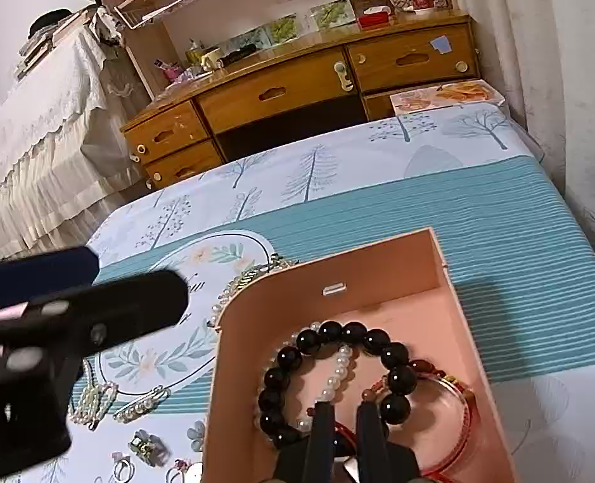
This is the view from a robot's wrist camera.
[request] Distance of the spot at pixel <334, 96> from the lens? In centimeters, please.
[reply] 106.2 cm
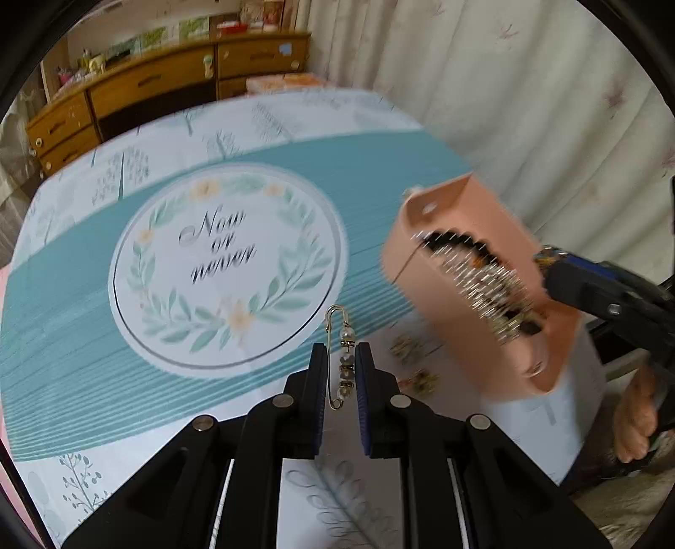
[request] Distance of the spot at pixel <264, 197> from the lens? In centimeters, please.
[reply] 21.3 cm
